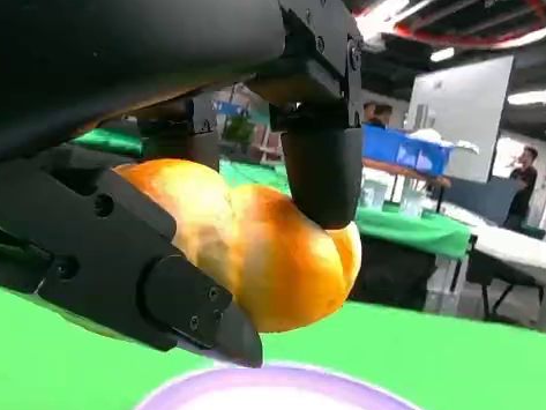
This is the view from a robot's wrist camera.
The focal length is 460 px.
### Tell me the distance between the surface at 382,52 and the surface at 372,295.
588.6 cm

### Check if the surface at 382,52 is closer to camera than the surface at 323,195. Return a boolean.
false

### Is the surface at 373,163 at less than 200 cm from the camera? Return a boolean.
true

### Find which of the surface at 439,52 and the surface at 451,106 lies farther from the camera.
the surface at 439,52

